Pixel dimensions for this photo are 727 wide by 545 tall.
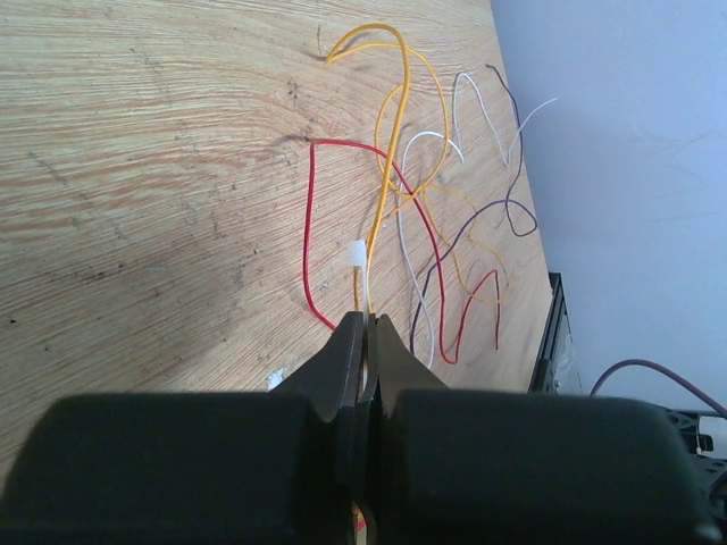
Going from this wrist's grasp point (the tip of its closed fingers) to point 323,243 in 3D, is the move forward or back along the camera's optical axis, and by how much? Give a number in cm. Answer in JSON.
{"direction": "forward", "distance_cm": 6.1}

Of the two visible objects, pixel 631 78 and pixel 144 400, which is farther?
pixel 631 78

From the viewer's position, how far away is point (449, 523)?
0.029 m

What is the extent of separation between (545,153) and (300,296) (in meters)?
0.573

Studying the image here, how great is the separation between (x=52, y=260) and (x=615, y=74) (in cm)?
65.9

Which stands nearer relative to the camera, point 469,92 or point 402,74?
point 402,74

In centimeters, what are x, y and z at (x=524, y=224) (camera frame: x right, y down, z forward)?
(20.1, -6.2, 55.6)

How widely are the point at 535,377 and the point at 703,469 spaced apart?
228mm

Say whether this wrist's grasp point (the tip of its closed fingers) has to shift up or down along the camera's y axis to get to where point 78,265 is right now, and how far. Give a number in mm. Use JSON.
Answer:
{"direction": "up", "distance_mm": 20}

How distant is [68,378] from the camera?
11.4cm

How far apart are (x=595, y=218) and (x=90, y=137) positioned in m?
0.682

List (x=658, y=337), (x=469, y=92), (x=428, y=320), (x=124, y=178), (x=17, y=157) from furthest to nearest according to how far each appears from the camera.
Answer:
(x=658, y=337) → (x=469, y=92) → (x=428, y=320) → (x=124, y=178) → (x=17, y=157)

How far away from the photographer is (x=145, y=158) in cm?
13.8

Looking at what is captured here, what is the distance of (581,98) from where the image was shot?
59.5 centimetres

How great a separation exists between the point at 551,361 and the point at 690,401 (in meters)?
0.334

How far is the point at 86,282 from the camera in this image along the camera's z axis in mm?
120

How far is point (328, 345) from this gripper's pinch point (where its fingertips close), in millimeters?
41

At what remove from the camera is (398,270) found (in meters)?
0.270

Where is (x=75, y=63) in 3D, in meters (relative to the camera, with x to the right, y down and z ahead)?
(-0.081, -0.059, 0.123)

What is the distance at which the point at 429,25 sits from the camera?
1.171 ft

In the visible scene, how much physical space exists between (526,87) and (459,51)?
0.252 metres

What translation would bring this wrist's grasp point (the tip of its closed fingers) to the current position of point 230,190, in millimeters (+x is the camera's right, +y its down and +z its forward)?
(-44, -49, 16)

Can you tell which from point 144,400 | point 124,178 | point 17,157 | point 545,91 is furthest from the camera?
point 545,91

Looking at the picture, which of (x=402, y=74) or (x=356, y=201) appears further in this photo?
(x=402, y=74)

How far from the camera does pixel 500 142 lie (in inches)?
19.79

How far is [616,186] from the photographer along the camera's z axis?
62.7cm

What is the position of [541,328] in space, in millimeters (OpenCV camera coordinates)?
(230, 71, 575)
